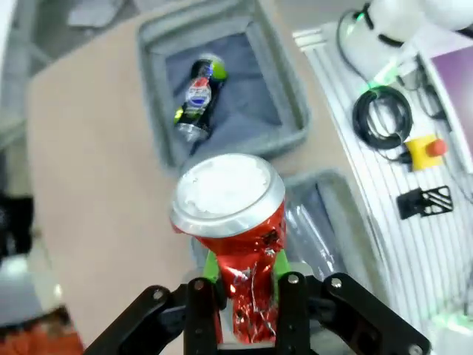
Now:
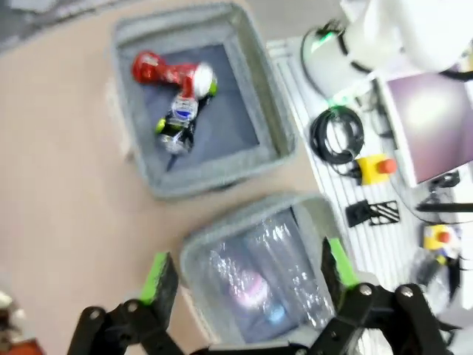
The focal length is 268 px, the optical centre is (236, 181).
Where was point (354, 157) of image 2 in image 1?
[403, 141]
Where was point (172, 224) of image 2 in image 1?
hidden
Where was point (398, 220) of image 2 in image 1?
[451, 208]
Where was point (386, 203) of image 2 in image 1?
[437, 190]
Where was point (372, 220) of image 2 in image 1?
[424, 209]
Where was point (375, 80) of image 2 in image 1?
[418, 57]
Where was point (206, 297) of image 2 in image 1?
hidden
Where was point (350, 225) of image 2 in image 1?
[403, 216]
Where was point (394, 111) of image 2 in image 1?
[442, 88]
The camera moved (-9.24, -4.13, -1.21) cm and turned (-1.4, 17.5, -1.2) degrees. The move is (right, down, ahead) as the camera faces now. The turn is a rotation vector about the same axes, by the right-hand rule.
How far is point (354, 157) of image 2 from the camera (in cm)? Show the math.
Match in image 1: (403, 141)
Lens distortion: too large to triangulate
Estimated depth ≈ 64.5 cm
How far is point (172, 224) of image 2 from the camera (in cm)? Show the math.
Match in image 1: hidden, so can't triangulate
Estimated depth ≈ 40.7 cm
